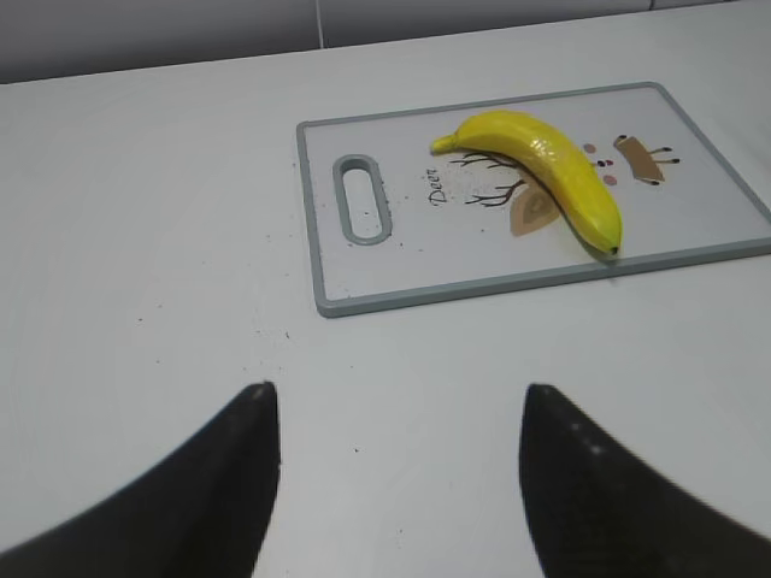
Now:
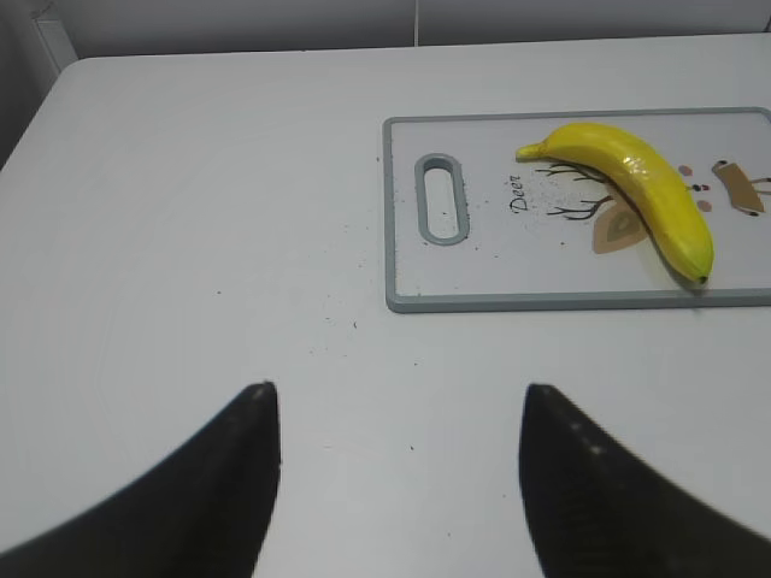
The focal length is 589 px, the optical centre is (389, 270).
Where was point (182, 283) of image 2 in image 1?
[101, 314]
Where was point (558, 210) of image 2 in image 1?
[475, 198]
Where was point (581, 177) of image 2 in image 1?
[493, 164]
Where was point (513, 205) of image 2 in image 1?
[432, 198]
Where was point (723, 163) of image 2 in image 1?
[623, 137]
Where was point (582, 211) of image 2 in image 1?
[498, 197]
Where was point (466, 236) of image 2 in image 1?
[390, 233]
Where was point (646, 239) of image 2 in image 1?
[559, 217]
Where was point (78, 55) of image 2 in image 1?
out of view
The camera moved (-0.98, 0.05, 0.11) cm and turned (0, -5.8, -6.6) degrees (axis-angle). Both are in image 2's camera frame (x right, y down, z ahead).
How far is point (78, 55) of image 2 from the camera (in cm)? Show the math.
In image 1: out of view, so can't triangulate
Depth ≈ 69.1 cm
